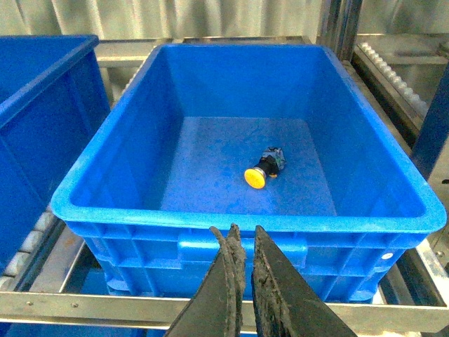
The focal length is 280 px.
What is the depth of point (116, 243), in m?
0.259
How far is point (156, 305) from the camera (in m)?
0.313
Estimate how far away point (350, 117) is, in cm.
39.8
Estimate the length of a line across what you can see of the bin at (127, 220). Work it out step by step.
Real size ≈ 33.2 cm
Edges: (73, 165), (423, 177)
Size in pixels = √((423 - 73)² + (177 - 165)²) = 350 px
